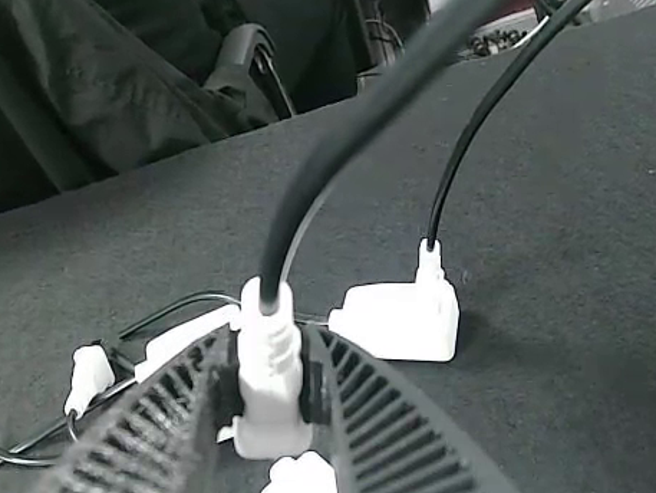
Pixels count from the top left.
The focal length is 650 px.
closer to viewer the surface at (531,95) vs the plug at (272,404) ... plug at (272,404)
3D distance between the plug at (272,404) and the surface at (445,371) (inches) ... 6
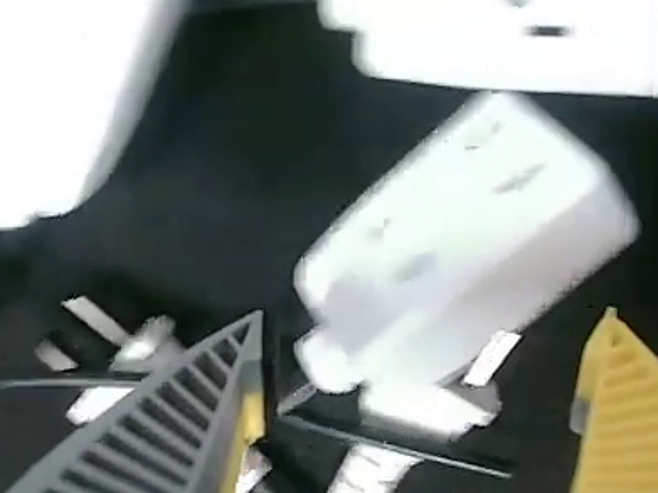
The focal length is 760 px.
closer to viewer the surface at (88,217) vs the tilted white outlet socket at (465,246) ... tilted white outlet socket at (465,246)
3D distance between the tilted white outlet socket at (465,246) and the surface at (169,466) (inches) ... 2
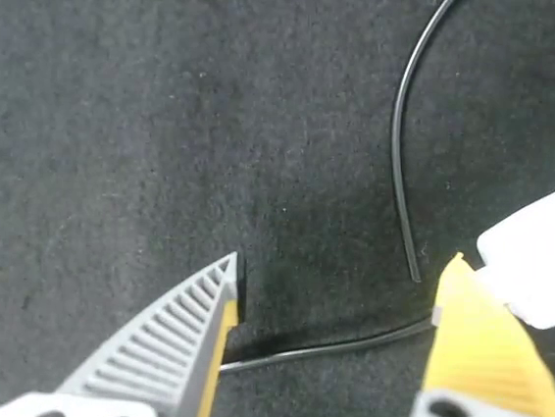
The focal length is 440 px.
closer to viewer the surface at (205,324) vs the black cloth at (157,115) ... surface at (205,324)
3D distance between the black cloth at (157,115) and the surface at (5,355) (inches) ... 4
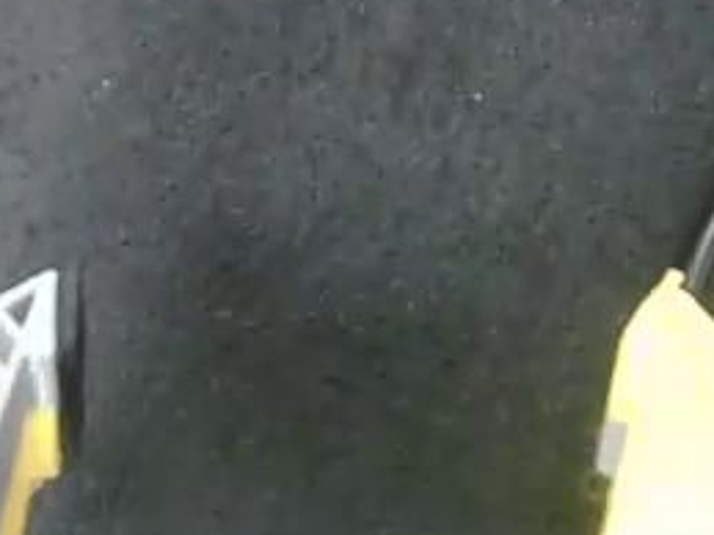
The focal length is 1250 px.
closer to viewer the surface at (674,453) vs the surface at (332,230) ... surface at (674,453)
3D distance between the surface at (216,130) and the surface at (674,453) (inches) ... 3
